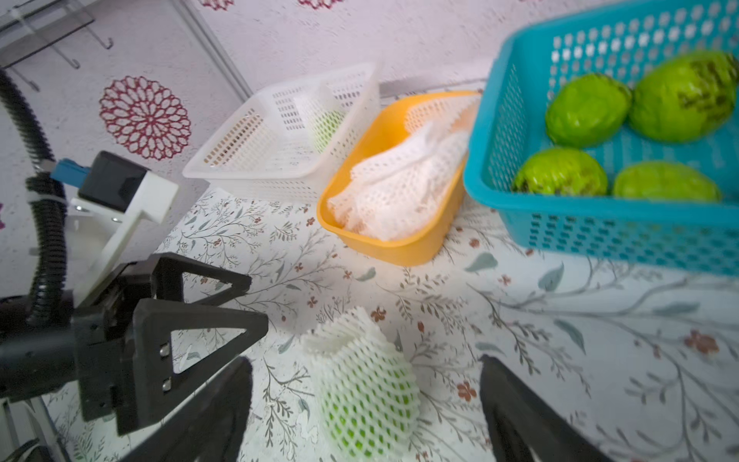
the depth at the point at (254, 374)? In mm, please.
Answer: Approx. 302mm
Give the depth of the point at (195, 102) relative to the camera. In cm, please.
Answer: Approx. 68.4cm
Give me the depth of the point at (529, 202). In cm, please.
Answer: Approx. 17.7cm
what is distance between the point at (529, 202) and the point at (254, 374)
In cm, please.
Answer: Approx. 32.5cm
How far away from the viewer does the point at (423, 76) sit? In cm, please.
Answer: Approx. 55.0cm
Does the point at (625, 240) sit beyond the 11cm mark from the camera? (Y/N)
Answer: Y
